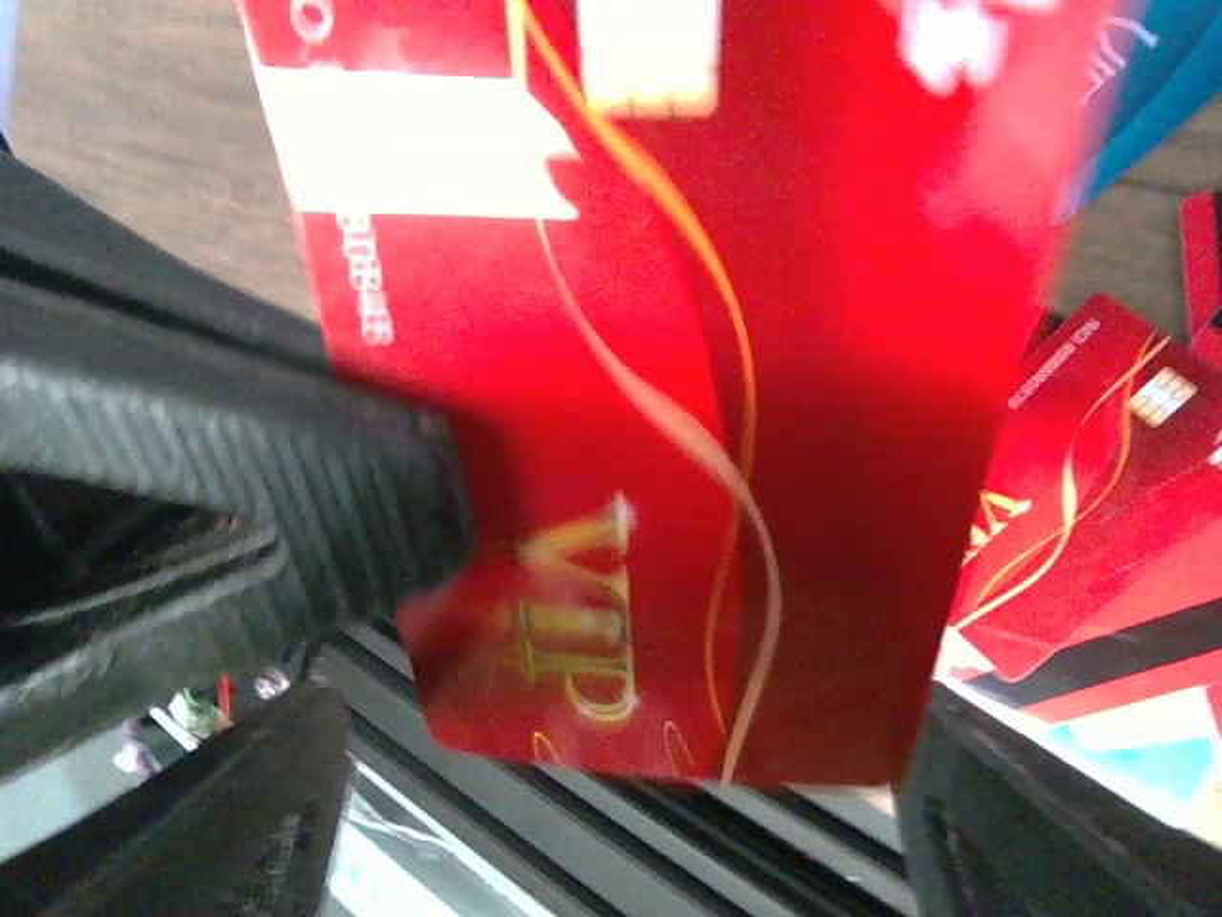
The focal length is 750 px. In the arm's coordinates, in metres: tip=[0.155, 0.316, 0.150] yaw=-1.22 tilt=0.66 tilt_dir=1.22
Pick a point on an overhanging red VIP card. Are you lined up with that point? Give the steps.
Overhanging red VIP card: pixel (711, 297)
Going straight down, the gripper lands at: (619, 727)
Gap right in the picture ≈ 0.025 m
Gap up in the picture ≈ 0.048 m
Picture right, in the arm's axes = (cos(yaw), sin(yaw)) = (cos(-1.22), sin(-1.22)) = (0.344, -0.939)
Picture up, in the arm's axes = (-sin(yaw), cos(yaw)) = (0.939, 0.344)
Move = gap right × picture right + gap up × picture up = 0.025 × (0.344, -0.939) + 0.048 × (0.939, 0.344) = (0.054, -0.007) m
New position = tip + move = (0.155, 0.316) + (0.054, -0.007) = (0.209, 0.309) m
Length of the move = √(0.054² + (-0.007)²) = 0.054 m
Lined up (within 0.02 m)? 0.054 ≥ 0.02, so no
